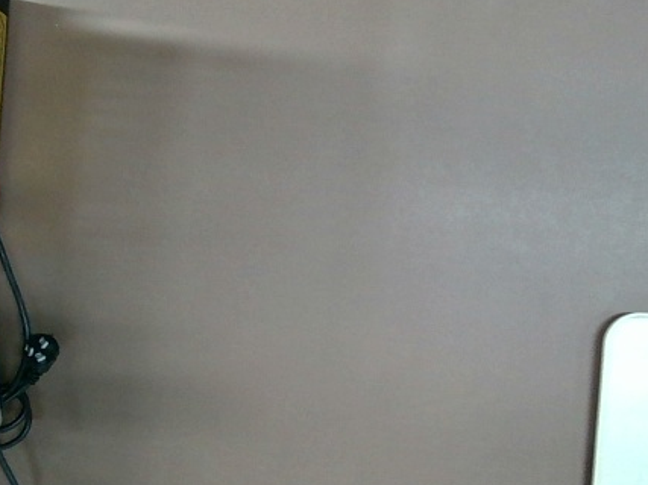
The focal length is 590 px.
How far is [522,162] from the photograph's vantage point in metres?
0.59

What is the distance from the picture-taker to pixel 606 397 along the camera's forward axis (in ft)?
1.92

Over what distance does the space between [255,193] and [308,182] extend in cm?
5.3

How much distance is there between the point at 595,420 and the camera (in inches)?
23.09

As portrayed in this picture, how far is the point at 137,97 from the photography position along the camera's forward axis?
0.58m

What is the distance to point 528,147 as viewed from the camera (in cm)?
59.0

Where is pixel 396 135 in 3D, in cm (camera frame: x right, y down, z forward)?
(7.0, -10.3, 58.7)

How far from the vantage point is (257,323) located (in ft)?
1.91

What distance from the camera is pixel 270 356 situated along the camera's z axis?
1.909 feet

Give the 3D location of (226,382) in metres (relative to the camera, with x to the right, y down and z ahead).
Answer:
(-0.098, 0.142, 0.581)

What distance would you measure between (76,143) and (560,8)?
1.600 ft

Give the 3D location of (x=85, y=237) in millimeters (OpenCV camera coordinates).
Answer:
(-237, -5, 579)

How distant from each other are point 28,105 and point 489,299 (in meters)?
0.49

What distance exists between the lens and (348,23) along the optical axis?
58.9cm

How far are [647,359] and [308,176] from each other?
382 millimetres

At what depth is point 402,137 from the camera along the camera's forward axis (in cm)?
58.7

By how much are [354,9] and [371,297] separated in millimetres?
280

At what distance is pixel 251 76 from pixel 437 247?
248 mm
